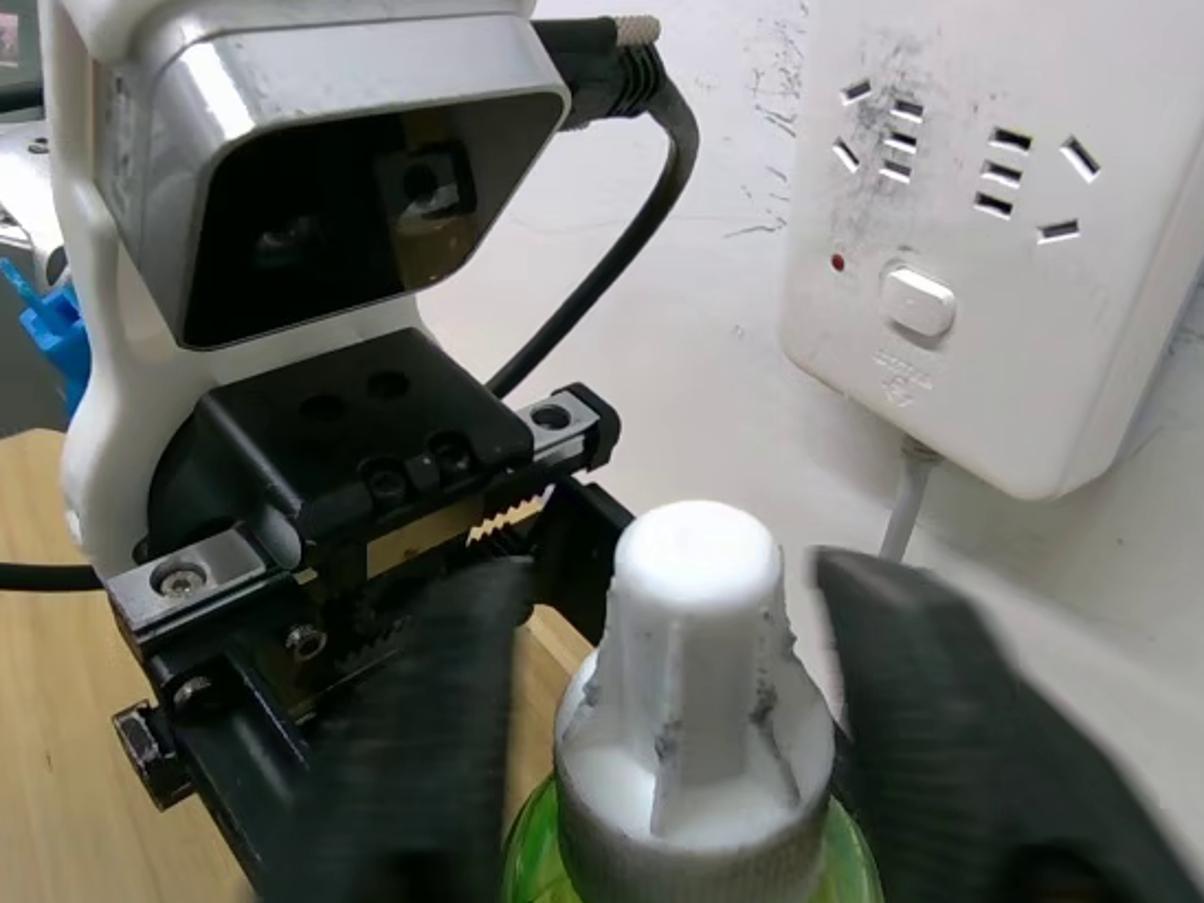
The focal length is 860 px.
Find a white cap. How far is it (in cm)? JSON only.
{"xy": [693, 732], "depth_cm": 7.5}
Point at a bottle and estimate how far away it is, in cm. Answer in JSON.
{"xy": [693, 875], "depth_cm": 7.8}
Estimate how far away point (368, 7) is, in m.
0.087
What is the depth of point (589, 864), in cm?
8.3
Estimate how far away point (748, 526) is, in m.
0.078
